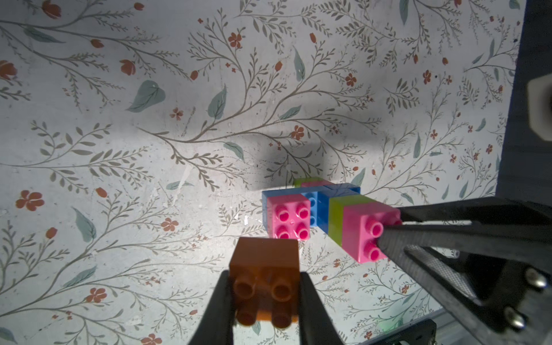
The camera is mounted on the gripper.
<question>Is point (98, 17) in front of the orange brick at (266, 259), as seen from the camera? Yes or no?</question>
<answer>no</answer>
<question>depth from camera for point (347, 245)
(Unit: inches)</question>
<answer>I'd estimate 5 in.</answer>
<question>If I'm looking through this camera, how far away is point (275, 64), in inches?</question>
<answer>About 8 in.</answer>
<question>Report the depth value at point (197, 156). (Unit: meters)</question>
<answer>It's roughly 0.19 m from the lens.</answer>
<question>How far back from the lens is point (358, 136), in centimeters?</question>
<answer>Maybe 25 cm.</answer>
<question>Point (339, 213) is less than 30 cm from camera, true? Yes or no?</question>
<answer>yes</answer>
